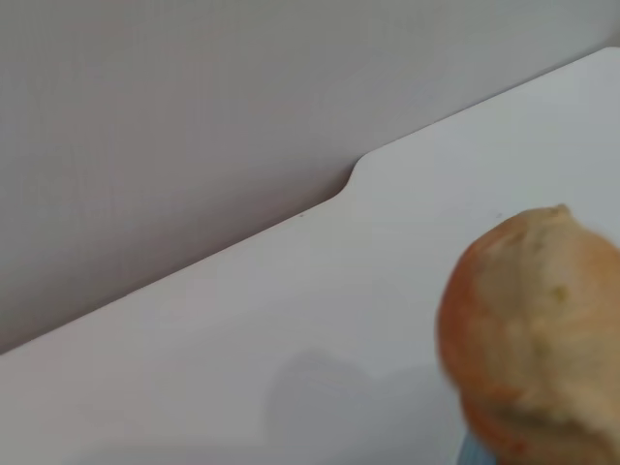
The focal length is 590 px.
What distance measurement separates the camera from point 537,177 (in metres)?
0.45

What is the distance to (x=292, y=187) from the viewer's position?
403mm

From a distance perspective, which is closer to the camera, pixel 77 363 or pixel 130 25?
pixel 130 25

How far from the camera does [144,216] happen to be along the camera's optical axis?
0.33 m

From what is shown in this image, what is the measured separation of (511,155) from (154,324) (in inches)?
11.83

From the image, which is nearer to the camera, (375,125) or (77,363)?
(77,363)

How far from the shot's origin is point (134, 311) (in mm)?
324

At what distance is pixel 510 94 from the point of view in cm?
52.3

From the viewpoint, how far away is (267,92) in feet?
1.08

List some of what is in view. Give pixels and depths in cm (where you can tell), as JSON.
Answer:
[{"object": "bread", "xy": [533, 329]}, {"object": "notch", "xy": [354, 179], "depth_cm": 42.0}]

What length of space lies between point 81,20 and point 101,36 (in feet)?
0.04

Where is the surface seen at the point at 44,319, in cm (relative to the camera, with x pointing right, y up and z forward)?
(-14.4, -4.7, 33.0)

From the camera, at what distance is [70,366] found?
297 mm

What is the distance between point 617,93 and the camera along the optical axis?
21.56 inches

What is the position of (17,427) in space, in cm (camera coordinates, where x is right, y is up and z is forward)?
(-13.0, -8.8, 27.2)

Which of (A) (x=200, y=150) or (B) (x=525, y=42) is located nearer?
(A) (x=200, y=150)

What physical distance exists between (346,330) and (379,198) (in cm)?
11.7

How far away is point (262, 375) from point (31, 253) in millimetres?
131
